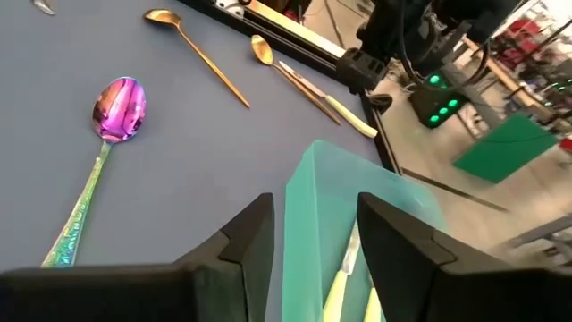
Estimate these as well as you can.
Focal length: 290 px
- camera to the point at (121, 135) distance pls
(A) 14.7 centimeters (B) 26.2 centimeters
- B
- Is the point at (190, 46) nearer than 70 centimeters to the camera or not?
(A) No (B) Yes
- B
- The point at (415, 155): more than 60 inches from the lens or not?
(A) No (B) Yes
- B
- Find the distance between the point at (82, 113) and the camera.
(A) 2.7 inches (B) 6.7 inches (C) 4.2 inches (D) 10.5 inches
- D
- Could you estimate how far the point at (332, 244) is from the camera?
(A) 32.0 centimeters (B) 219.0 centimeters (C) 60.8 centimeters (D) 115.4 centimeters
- A
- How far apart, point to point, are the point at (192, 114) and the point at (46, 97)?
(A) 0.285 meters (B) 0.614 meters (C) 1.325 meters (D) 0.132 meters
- D
